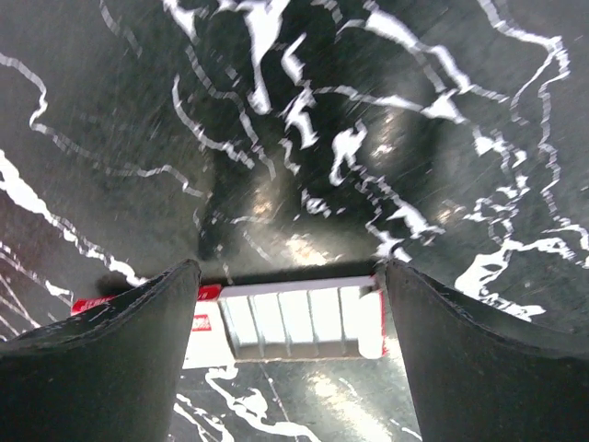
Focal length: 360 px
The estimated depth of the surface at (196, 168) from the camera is 5.5 in.
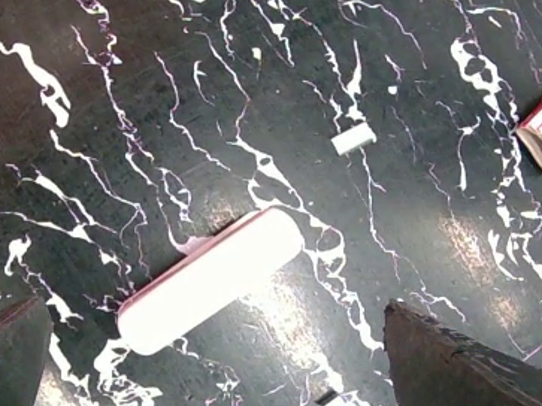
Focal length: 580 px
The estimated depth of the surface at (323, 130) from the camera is 14.4 in.
